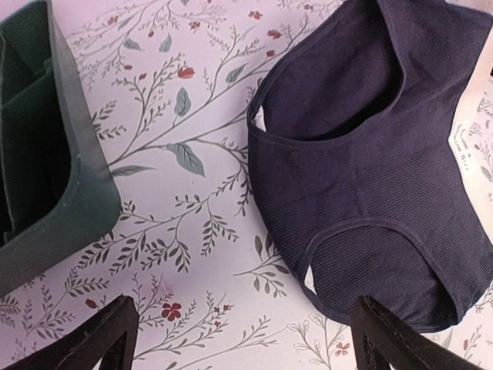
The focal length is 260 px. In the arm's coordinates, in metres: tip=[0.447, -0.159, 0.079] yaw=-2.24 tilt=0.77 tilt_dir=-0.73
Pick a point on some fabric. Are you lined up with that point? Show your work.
Fabric: at (355, 173)
Where the gripper would land if it went straight down: (239, 293)
Gap right in the picture ≈ 0.094 m
Gap up in the picture ≈ 0.089 m
Picture right, in the arm's axes = (cos(yaw), sin(yaw)) = (cos(-2.24), sin(-2.24)) = (-0.620, -0.784)
Picture up, in the arm's axes = (-sin(yaw), cos(yaw)) = (0.784, -0.620)
Move = gap right × picture right + gap up × picture up = 0.094 × (-0.620, -0.784) + 0.089 × (0.784, -0.620) = (0.011, -0.129) m
Target = tip + move = (0.447, -0.159) + (0.011, -0.129) = (0.458, -0.288) m
Length of the move = √(0.011² + (-0.129)²) = 0.129 m
Lined up (within 0.02 m)? 0.129 ≥ 0.02, so no
